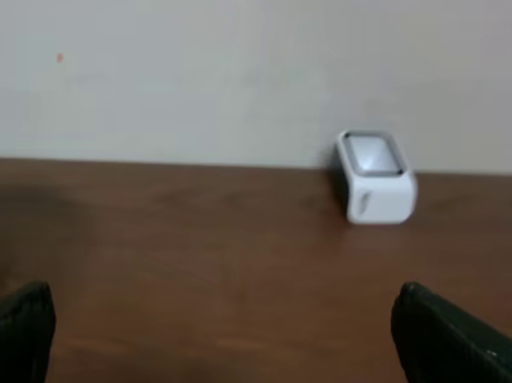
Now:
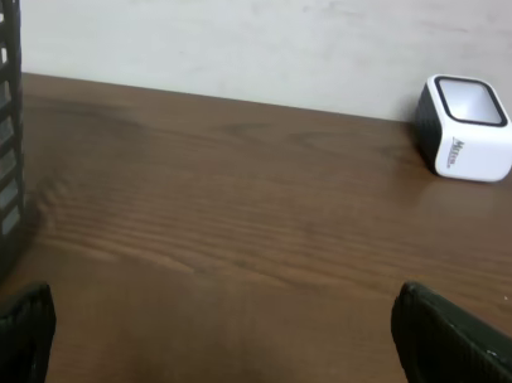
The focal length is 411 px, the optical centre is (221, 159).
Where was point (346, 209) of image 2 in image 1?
[273, 270]
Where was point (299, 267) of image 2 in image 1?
[232, 336]
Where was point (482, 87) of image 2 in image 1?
[383, 140]
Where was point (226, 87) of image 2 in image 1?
[162, 153]
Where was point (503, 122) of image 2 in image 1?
[401, 171]
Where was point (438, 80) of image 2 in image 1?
[346, 136]
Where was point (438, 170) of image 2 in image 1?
[351, 219]
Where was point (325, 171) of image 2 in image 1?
[255, 232]
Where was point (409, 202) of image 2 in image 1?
[328, 254]
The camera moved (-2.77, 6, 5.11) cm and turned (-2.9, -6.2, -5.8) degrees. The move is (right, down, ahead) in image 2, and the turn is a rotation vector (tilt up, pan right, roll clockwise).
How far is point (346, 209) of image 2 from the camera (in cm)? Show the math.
In image 1: (273, 270)
Lens distortion: small
With the camera's turn undone = (273, 270) rotated by (2.9, 6.2, 5.8) degrees = (307, 257)
Parallax in y = 257 - 209 = 48 px
Pixels from centre = 257 - 159 = 98 px
Depth = (focal length · move down - pixels from centre · move ahead) / parallax = (411 · 6 - 98 · 5.11) / 48 = (2466 - 500.78) / 48 = 1965.22 / 48 = 40.9 cm
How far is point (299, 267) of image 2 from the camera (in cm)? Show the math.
In image 1: (232, 336)
Lens distortion: small
With the camera's turn undone = (232, 336) rotated by (2.9, 6.2, 5.8) degrees = (259, 315)
Parallax in y = 315 - 267 = 48 px
Pixels from centre = 315 - 159 = 156 px
Depth = (focal length · move down - pixels from centre · move ahead) / parallax = (411 · 6 - 156 · 5.11) / 48 = (2466 - 797.16) / 48 = 1668.84 / 48 = 34.8 cm
